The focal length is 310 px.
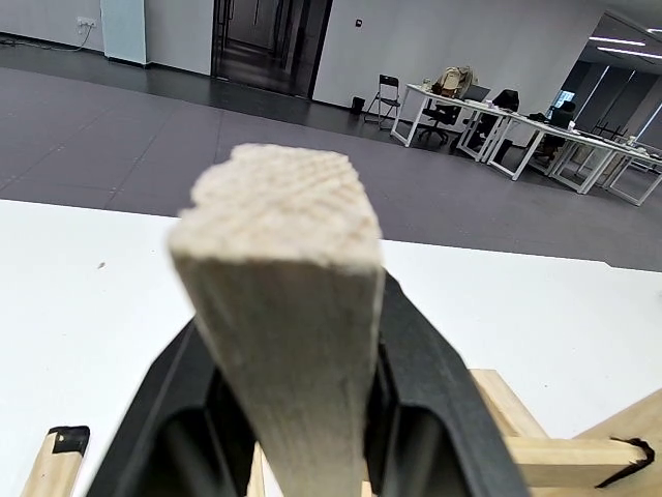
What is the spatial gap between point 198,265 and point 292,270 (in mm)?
15

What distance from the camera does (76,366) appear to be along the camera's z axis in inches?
9.97

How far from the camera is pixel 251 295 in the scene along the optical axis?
5.0 cm

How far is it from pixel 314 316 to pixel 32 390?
0.29 metres

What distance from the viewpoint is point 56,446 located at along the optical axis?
19.4 centimetres

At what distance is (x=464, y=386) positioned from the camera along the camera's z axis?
5.5cm

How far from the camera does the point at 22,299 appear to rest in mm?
289

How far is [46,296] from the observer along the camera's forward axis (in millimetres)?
298

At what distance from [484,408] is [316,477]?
0.134ft

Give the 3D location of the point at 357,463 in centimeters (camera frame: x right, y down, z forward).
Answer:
(0.7, 4.5, 6.8)

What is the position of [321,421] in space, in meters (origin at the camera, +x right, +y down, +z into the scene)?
(0.000, 0.032, 0.061)

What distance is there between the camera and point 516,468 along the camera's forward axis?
2.03 inches

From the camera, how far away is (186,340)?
57 mm

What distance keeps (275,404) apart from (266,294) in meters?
0.02

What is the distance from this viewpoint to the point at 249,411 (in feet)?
0.20

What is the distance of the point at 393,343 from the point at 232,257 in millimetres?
31

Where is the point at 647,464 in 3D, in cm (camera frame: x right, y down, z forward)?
(16.5, 10.5, 15.5)
